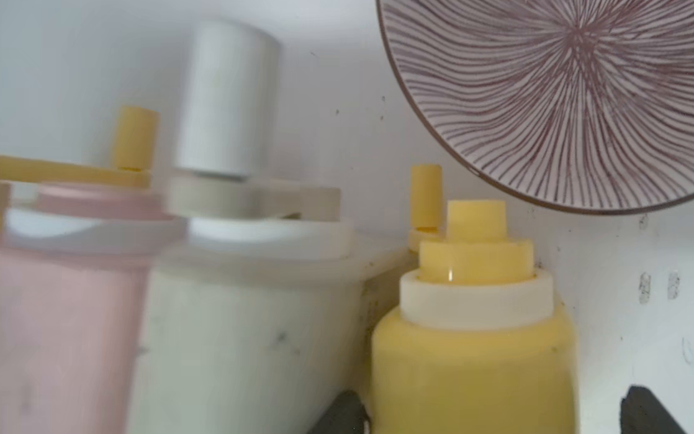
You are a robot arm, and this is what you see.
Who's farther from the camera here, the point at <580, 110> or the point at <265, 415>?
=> the point at <580, 110>
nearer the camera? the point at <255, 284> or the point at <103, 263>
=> the point at <255, 284>
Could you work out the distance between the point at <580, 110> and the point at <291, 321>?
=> 0.110 m
